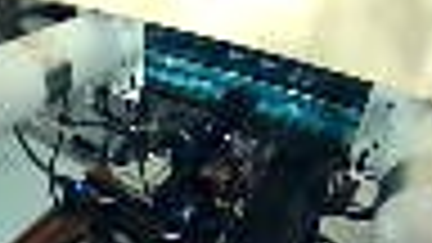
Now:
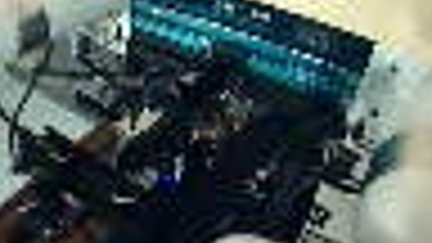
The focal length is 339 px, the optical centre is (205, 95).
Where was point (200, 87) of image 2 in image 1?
[210, 131]
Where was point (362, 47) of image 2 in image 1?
[359, 87]
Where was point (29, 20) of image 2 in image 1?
[54, 74]
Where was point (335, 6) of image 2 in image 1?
[337, 55]
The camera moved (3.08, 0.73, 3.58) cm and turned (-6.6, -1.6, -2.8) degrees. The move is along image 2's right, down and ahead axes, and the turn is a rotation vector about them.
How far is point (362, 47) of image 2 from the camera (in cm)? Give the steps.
In image 1: (359, 87)
Lens distortion: too large to triangulate
Depth: about 33.6 cm
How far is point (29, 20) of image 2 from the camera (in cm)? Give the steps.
In image 1: (54, 74)
Lens distortion: too large to triangulate
Depth: about 35.9 cm
